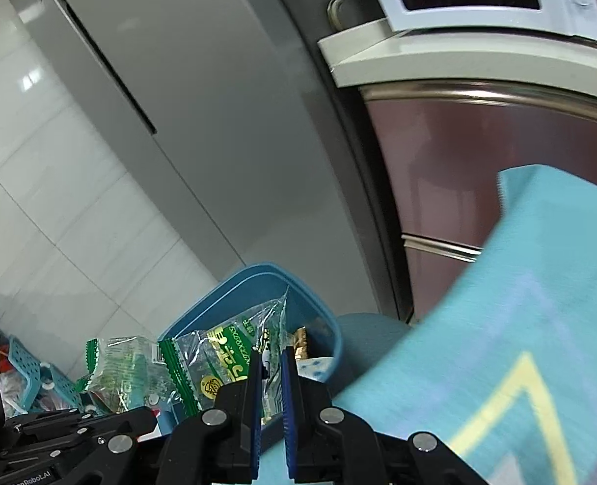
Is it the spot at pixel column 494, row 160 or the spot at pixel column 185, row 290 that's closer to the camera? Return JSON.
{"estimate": "spot at pixel column 494, row 160"}
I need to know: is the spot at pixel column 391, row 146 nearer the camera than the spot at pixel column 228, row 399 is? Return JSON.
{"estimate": false}
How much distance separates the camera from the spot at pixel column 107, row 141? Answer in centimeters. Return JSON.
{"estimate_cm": 92.8}
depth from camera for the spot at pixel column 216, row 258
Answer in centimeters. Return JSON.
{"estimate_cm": 118.8}
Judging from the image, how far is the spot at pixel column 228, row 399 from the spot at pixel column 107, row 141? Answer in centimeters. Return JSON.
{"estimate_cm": 117.7}
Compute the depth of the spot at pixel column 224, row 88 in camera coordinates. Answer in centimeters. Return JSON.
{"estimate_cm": 46.7}
